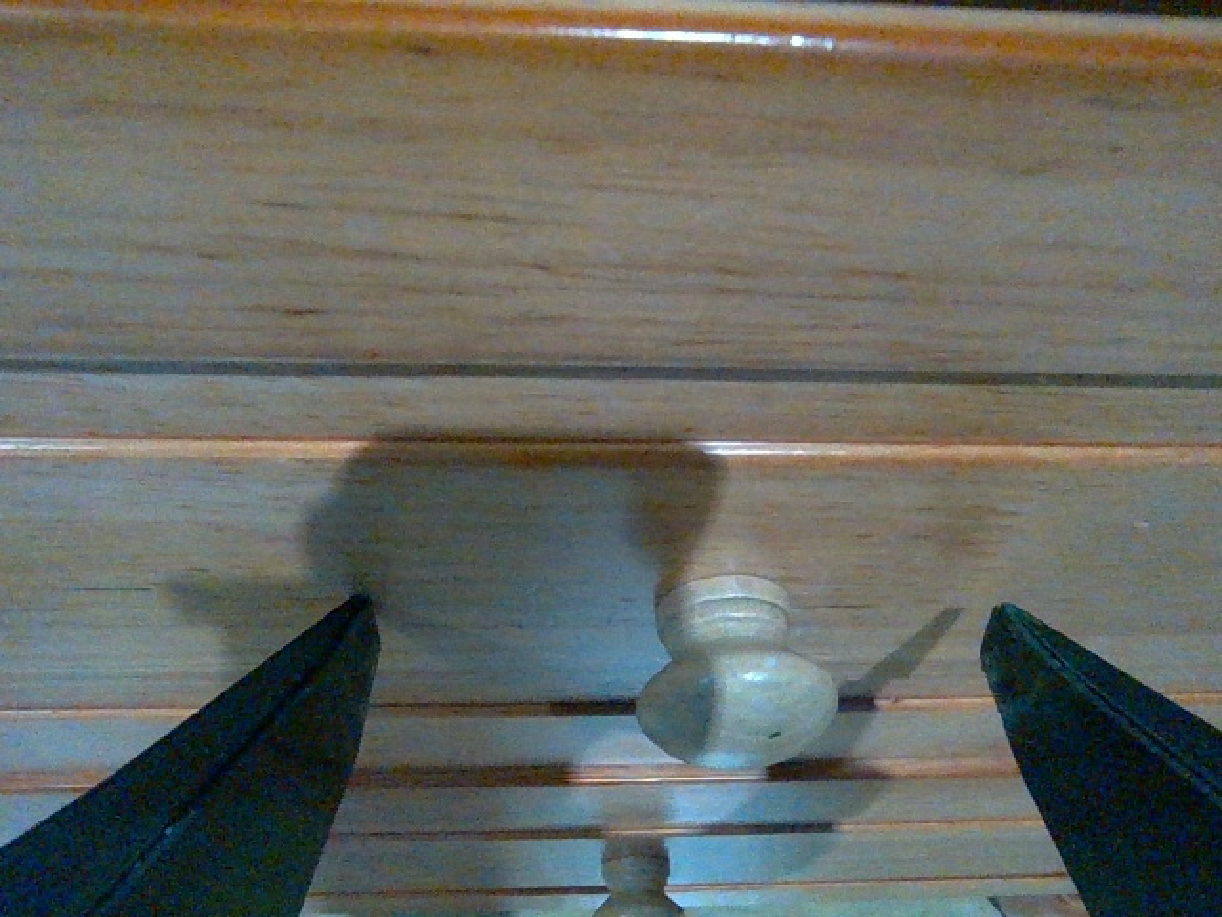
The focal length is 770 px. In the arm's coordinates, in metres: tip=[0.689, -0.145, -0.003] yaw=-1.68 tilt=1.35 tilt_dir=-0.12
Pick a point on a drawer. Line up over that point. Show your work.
Drawer: pixel (1070, 518)
Going straight down, the gripper lands at: (677, 629)
Gap right in the picture ≈ 0.047 m
Gap up in the picture ≈ 0.004 m
Picture right, in the arm's axes = (cos(yaw), sin(yaw)) = (cos(-1.68), sin(-1.68)) = (-0.109, -0.994)
Picture up, in the arm's axes = (-sin(yaw), cos(yaw)) = (0.994, -0.109)
Move = gap right * picture right + gap up * picture up = 0.047 * (-0.109, -0.994) + 0.004 * (0.994, -0.109) = (-0.001, -0.047) m
Goal = tip + move = (0.689, -0.145) + (-0.001, -0.047) = (0.688, -0.192) m
Distance to move = sqrt((-0.001)^2 + (-0.047)^2) = 0.047 m
Lined up before the move (within 0.02 m)? 0.047 >= 0.02, so no
